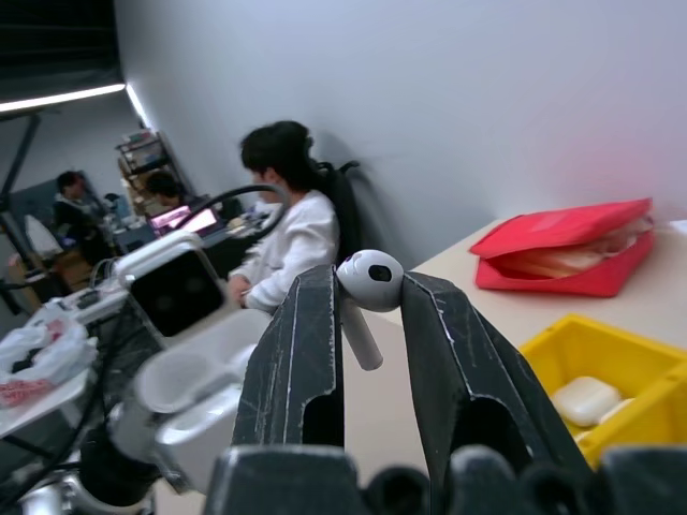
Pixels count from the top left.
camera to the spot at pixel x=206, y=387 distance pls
About 16.8 cm
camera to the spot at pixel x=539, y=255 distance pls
About 58.7 cm
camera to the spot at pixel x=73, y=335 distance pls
About 139.4 cm
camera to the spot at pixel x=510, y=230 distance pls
About 67.2 cm
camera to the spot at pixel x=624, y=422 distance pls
About 29.0 cm
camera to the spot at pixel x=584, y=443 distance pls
About 29.3 cm
